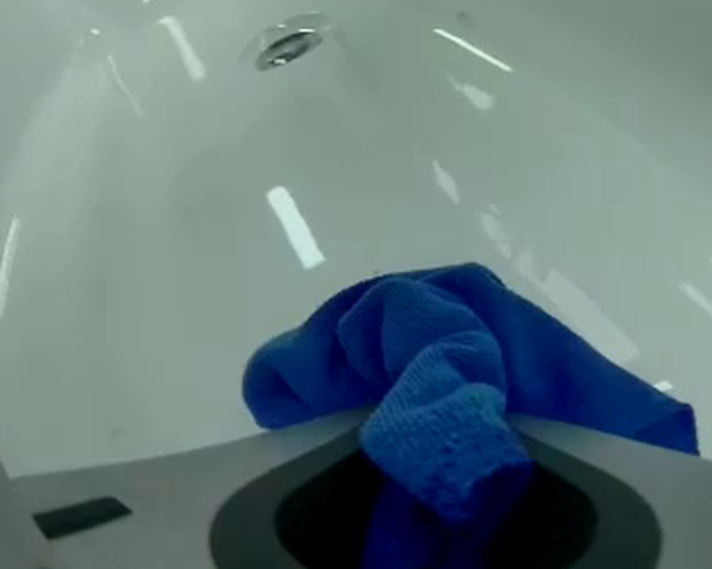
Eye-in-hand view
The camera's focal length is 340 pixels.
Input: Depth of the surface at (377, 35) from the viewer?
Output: 23.2 cm.
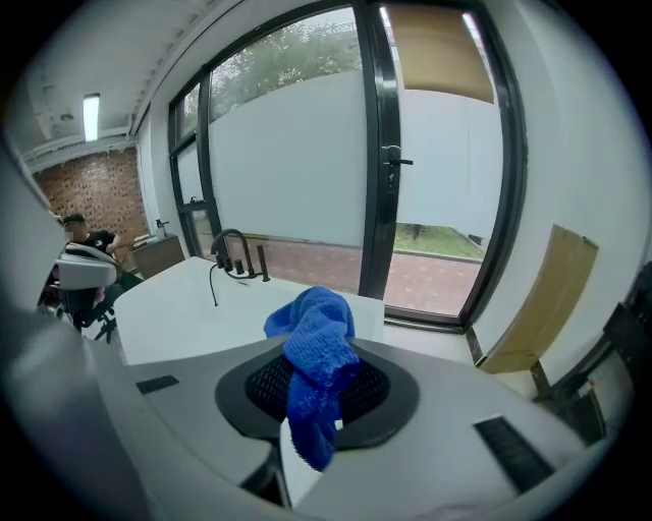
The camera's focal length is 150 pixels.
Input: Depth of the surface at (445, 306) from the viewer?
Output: 99.2 cm.
